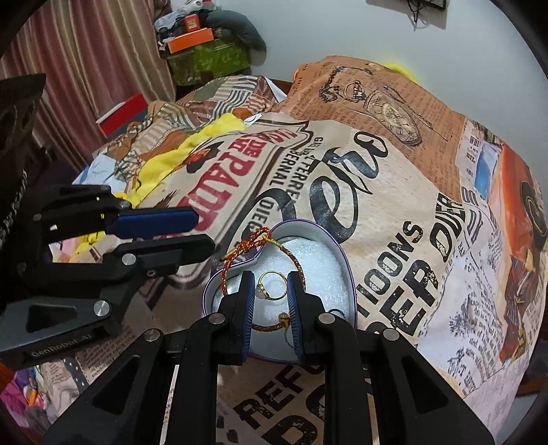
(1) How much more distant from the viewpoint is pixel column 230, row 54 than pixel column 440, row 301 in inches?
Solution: ~37.0 in
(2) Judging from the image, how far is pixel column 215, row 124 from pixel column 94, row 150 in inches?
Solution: ~53.2 in
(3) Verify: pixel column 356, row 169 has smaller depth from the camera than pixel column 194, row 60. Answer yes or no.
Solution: yes
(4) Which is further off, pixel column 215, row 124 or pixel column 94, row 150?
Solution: pixel column 94, row 150
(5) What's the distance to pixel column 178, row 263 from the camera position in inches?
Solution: ~3.8 in
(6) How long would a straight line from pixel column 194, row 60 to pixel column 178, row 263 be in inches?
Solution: ~57.0 in
